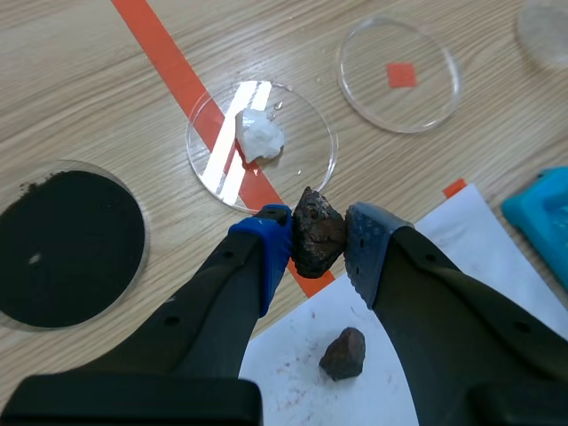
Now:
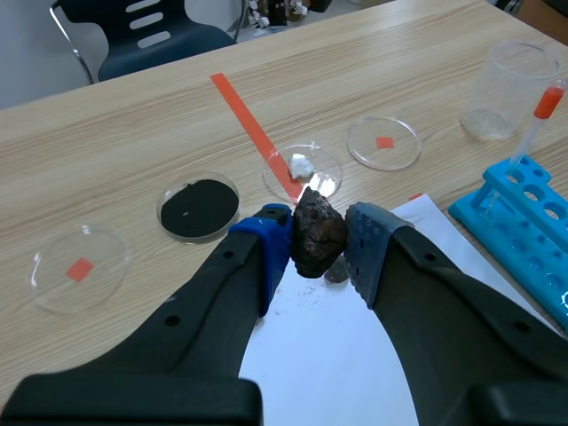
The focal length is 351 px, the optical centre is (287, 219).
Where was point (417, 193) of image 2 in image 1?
[456, 181]
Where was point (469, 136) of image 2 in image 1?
[527, 60]
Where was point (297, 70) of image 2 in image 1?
out of view
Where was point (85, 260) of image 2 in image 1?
out of view
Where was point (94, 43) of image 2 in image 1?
out of view
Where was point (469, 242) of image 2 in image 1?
[533, 268]
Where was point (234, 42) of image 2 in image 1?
out of view
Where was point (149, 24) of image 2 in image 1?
out of view
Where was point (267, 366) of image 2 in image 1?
out of view
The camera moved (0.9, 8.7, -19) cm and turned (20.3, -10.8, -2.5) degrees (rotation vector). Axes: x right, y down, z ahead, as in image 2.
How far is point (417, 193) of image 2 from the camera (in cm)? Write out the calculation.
Same point in image 1: (456, 181)
Lens distortion: small
With the camera's turn undone = (456, 181) rotated by (-20.3, 10.8, 2.5) degrees = (553, 321)
Shift in x = 553 − 417 = 136 px
Pixels from centre = 553 − 287 = 266 px
Depth = (focal length × move right − pixels from centre × move ahead) / shift = (351 × 0.9 − 266 × (-19)) / 136 = (315.9 − (-5054)) / 136 = 5369.9 / 136 = 39.5 cm
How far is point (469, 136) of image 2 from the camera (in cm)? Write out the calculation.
Same point in image 1: (527, 60)
Lens distortion: small
With the camera's turn undone = (527, 60) rotated by (-20.3, 10.8, 2.5) degrees = (615, 193)
Shift in x = 615 − 469 = 146 px
Pixels from centre = 615 − 287 = 328 px
Depth = (focal length × move right − pixels from centre × move ahead) / shift = (351 × 0.9 − 328 × (-19)) / 146 = (315.9 − (-6232)) / 146 = 6547.9 / 146 = 44.8 cm
